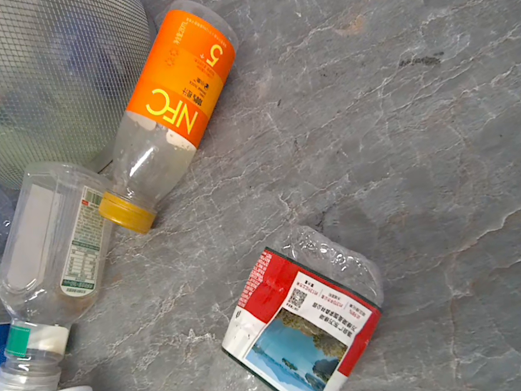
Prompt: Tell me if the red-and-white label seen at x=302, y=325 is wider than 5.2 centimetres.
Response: Yes.

